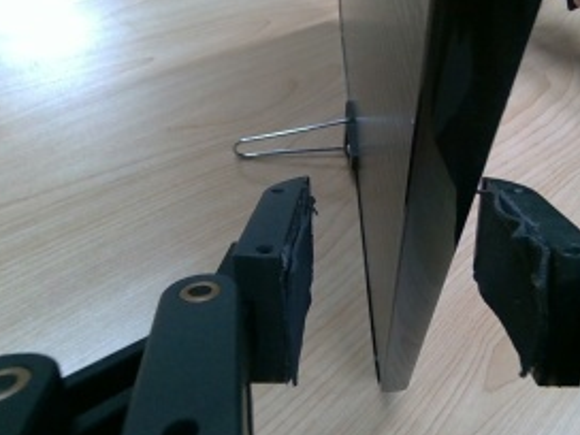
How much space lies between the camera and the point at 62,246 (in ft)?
0.762

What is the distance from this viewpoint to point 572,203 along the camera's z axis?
1.020ft

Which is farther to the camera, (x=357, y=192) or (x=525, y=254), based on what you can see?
(x=357, y=192)

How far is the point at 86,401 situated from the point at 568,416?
24.6 centimetres

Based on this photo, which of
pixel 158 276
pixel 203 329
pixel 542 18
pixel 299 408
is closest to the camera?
pixel 203 329

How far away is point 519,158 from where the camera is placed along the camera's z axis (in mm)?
327

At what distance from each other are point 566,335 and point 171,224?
8.08 inches

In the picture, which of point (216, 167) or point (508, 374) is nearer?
point (508, 374)

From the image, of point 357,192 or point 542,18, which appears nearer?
point 357,192

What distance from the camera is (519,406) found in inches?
8.85

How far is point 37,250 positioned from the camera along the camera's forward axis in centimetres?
22.9

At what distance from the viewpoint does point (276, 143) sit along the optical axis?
0.953ft

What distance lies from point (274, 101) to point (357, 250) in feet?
0.390

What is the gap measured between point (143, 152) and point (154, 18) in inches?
4.77

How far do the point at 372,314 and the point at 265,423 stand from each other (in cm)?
6.8

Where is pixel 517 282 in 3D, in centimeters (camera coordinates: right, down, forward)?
(4.2, 1.2, 8.1)

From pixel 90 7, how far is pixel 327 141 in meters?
0.185

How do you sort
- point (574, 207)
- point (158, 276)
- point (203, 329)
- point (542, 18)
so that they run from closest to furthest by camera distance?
point (203, 329) < point (158, 276) < point (574, 207) < point (542, 18)

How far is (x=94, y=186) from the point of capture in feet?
0.828

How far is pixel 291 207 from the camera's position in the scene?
9.5 cm

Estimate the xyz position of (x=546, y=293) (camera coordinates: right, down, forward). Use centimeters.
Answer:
(4.3, 1.3, 7.3)

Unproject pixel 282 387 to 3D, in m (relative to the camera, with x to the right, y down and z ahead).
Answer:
(-0.003, 0.077, 0.213)

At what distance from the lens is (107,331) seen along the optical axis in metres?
0.214
